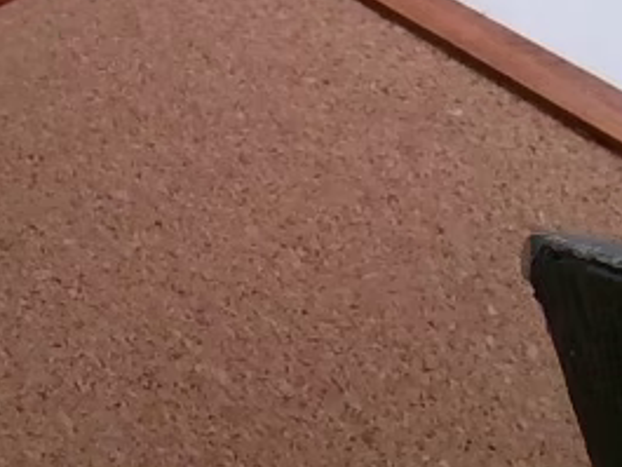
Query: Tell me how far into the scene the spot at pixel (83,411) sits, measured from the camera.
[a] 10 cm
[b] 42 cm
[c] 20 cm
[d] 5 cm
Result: c
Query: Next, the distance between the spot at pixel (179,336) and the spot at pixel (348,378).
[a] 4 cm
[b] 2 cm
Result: a
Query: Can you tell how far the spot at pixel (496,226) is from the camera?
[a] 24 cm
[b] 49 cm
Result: a
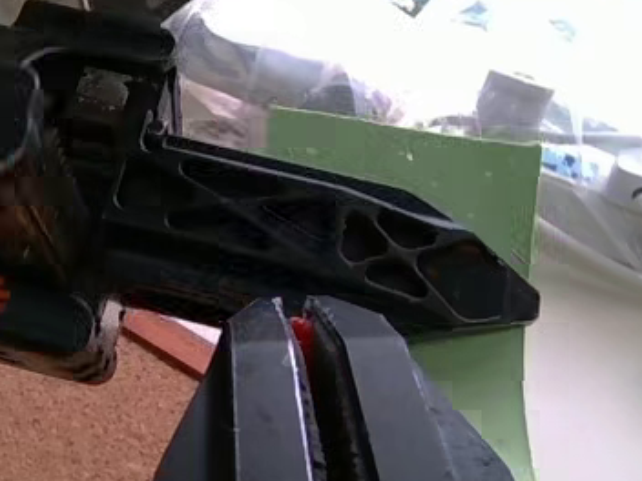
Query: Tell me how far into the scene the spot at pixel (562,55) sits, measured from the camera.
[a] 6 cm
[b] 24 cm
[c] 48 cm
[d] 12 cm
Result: c
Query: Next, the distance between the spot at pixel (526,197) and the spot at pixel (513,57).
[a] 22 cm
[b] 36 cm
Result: b
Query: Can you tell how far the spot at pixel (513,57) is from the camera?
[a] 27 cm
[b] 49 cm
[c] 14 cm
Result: b
